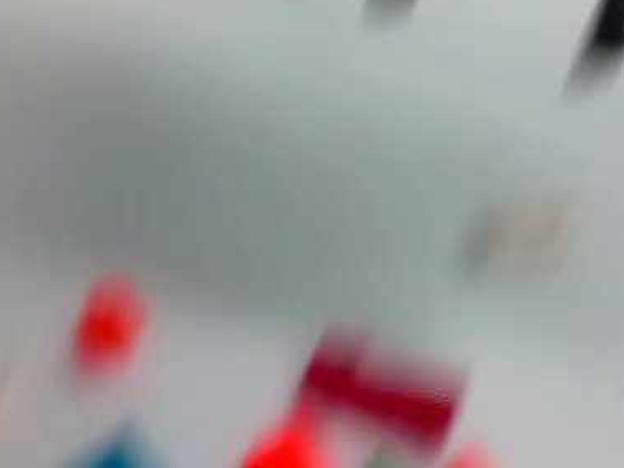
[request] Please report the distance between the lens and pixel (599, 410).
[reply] The distance from the camera to pixel (599, 410) comes out to 323 mm.
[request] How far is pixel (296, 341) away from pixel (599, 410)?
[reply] The real-world distance between pixel (296, 341) and pixel (599, 410) is approximately 98 mm.
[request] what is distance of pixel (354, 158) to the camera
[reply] The distance from the camera to pixel (354, 158) is 353 mm.
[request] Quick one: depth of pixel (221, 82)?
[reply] From where the picture was taken, pixel (221, 82) is about 361 mm away.
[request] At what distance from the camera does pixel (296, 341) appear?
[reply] Relative to the camera, pixel (296, 341) sits at a depth of 321 mm.
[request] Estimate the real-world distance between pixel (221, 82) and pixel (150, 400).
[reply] The real-world distance between pixel (221, 82) and pixel (150, 400) is approximately 120 mm.
